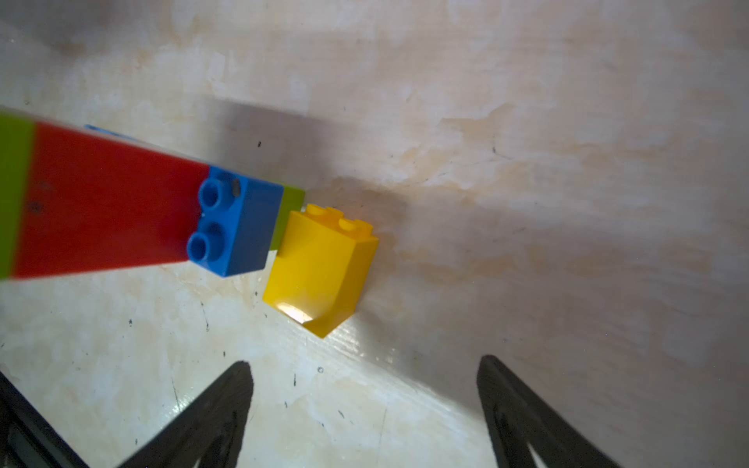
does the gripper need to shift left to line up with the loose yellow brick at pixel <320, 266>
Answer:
yes
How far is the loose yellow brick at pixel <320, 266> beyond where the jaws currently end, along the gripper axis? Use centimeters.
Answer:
around 2.3 centimeters
